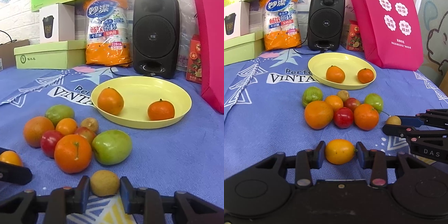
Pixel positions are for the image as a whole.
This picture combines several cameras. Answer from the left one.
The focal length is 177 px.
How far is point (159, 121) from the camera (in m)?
0.24
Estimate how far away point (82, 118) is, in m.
0.28
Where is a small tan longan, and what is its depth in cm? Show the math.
Pixel: (105, 183)
Edges: (105, 169), (105, 196)
Size in pixels = 196 - 169 = 27 px
Actual size ~ 2.2 cm
Depth = focal length * actual size / size in pixels = 177 * 2.2 / 27 = 14.4 cm
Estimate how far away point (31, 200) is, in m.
0.08
